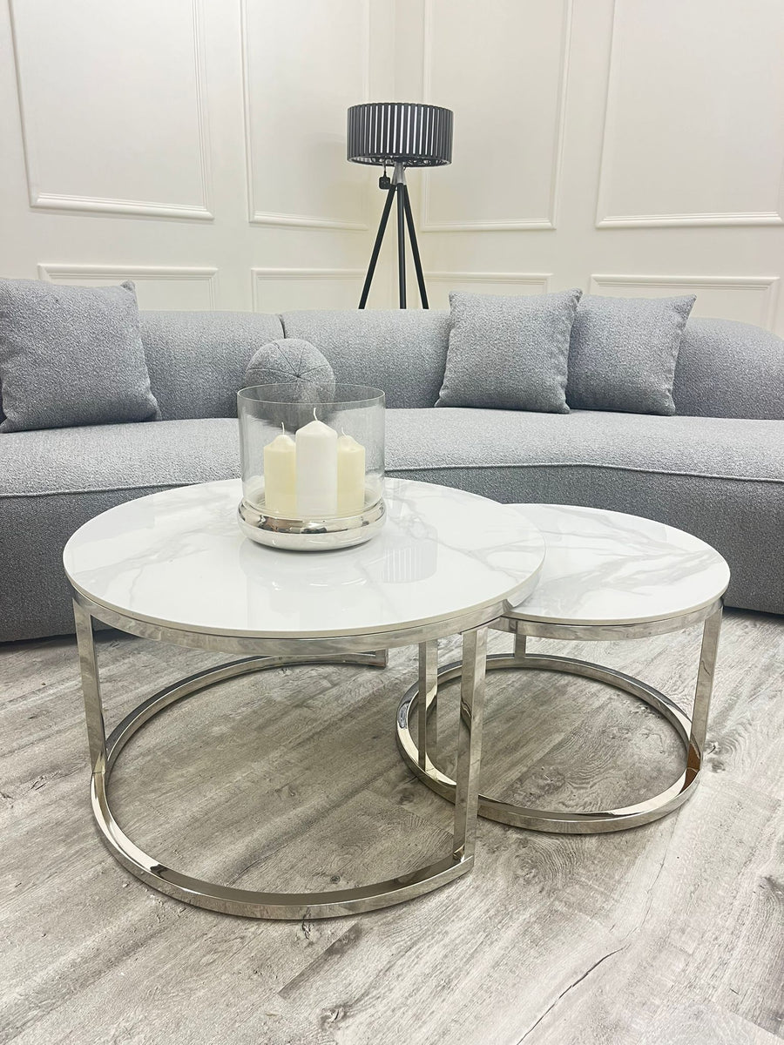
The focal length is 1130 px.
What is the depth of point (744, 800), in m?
2.164
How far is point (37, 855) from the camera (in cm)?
200.5
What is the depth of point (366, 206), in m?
5.290
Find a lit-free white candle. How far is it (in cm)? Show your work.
Position in the image: (317, 469)
Edge pixels: (314, 411), (315, 515)
Span in pixels = sqrt((315 - 314)^2 + (515 - 411)^2) = 104 px
Physical span ≈ 18.5 cm
Distance from the camera = focal length * physical span / span in pixels = 1130 * 18.5 / 104 = 201.0 cm
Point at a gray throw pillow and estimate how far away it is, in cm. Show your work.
Position in the image: (509, 351)
Edge pixels: (441, 386), (573, 319)
Span in pixels = sqrt((573 - 441)^2 + (386 - 319)^2) = 148 px
Physical span ≈ 44.8 cm
Distance from the camera = focal length * physical span / span in pixels = 1130 * 44.8 / 148 = 342.1 cm
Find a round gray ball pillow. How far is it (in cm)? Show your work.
Position in the image: (293, 369)
Edge pixels: (253, 356), (334, 382)
Span in pixels = sqrt((334 - 253)^2 + (382 - 356)^2) = 85 px
Physical span ≈ 22.9 cm
Distance from the camera = focal length * physical span / span in pixels = 1130 * 22.9 / 85 = 304.4 cm
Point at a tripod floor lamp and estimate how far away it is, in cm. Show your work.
Position in the image: (398, 151)
Edge pixels: (401, 101), (401, 306)
Span in pixels = 306 - 101 = 205 px
Physical span ≈ 79.2 cm
Distance from the camera = focal length * physical span / span in pixels = 1130 * 79.2 / 205 = 436.6 cm
